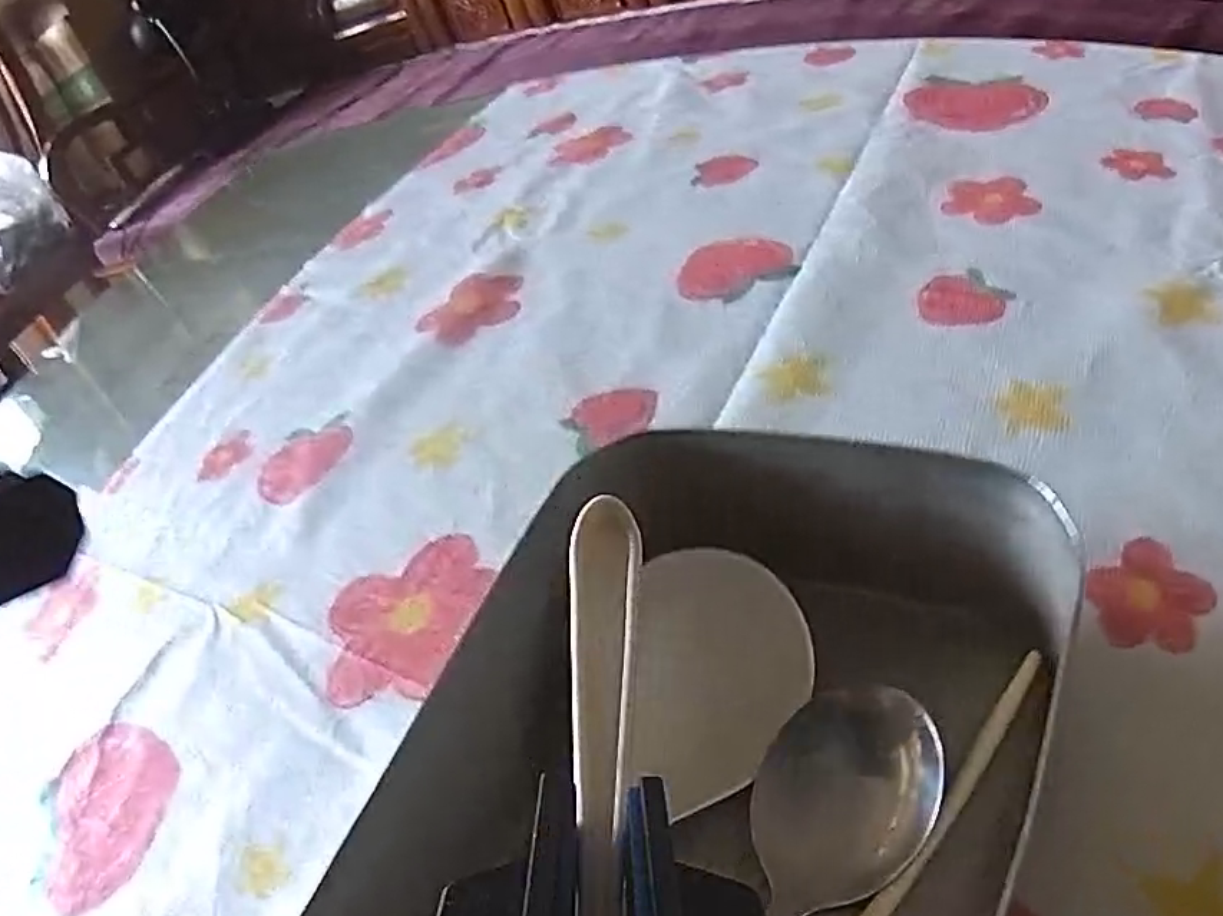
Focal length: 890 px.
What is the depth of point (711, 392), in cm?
30.1
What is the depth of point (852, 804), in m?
0.176
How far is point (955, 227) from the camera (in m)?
0.319
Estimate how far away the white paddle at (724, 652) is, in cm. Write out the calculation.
True span ≈ 5.8 cm
Opposite edges: (714, 803), (732, 552)
Apparent span = √((732 - 714)² + (803 - 552)²) = 252 px
Distance from the camera = focal length · true span / apparent span = 890 · 5.8 / 252 = 20.5 cm
